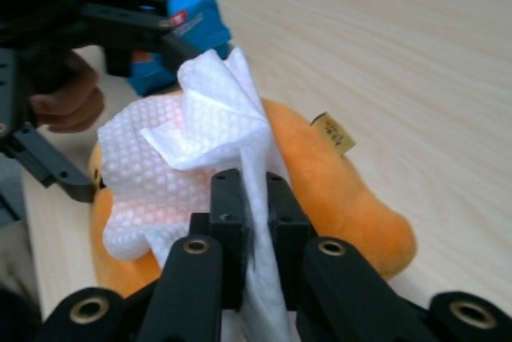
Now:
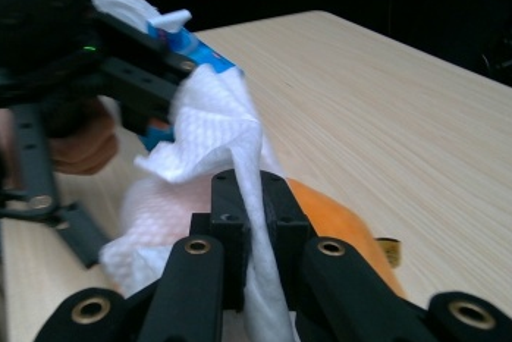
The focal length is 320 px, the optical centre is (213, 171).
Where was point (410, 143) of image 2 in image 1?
[405, 40]
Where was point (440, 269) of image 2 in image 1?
[427, 152]
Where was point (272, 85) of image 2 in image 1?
[260, 14]
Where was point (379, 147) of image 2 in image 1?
[370, 50]
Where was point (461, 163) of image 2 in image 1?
[463, 49]
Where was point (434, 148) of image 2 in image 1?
[433, 40]
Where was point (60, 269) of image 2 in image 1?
[71, 204]
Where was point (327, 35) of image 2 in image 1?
out of view
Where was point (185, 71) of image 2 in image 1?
moved
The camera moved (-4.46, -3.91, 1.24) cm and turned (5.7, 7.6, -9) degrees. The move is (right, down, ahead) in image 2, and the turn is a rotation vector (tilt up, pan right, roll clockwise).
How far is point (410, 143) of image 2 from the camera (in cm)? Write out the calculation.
In image 1: (405, 40)
Lens distortion: small
Corrected for the turn = (405, 40) rotated by (-5.7, -7.6, 9) degrees = (360, 108)
Disparity in x = 360 - 410 = -50 px
Pixels from centre = 360 - 213 = 147 px
Depth = (focal length × move right - pixels from centre × move ahead) / disparity = (320 × (-4.46) - 147 × 1.24) / (-50) = (-1427.2 - 182.28) / (-50) = -1609.48 / (-50) = 32.2 cm
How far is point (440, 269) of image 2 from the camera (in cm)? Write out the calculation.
In image 1: (427, 152)
Lens distortion: small
Corrected for the turn = (427, 152) rotated by (-5.7, -7.6, 9) degrees = (369, 212)
Disparity in x = 369 - 440 = -71 px
Pixels from centre = 369 - 213 = 156 px
Depth = (focal length × move right - pixels from centre × move ahead) / disparity = (320 × (-4.46) - 156 × 1.24) / (-71) = (-1427.2 - 193.44) / (-71) = -1620.64 / (-71) = 22.8 cm
